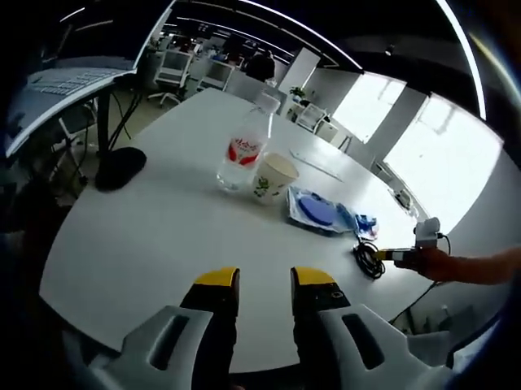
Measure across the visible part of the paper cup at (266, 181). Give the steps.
Physical span ≈ 9.4 cm
Opposite edges: (254, 195), (287, 159)
Span in pixels = √((287 − 254)² + (195 − 159)²) = 49 px
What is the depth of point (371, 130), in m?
2.934
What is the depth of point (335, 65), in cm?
424.8
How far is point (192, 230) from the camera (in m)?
0.213
